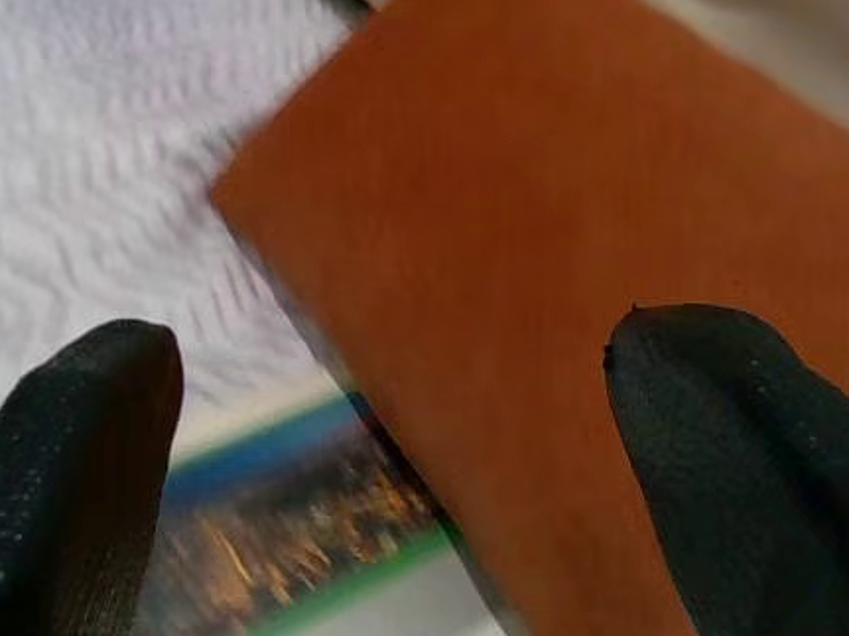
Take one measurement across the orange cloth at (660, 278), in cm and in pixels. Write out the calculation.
Actual size ≈ 20.3 cm
Opposite edges: (442, 496), (821, 118)
Size in pixels = √((821 - 442)² + (496 - 118)²) = 535 px
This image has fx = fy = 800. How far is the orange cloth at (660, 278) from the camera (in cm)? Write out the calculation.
Depth = focal length × actual size / size in pixels = 800 × 20.3 / 535 = 30.4 cm
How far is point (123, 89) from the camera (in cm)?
52.5
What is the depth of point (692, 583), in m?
0.082
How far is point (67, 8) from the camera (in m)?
0.582
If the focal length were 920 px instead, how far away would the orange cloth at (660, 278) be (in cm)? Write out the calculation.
Depth = focal length × actual size / size in pixels = 920 × 20.3 / 535 = 34.9 cm
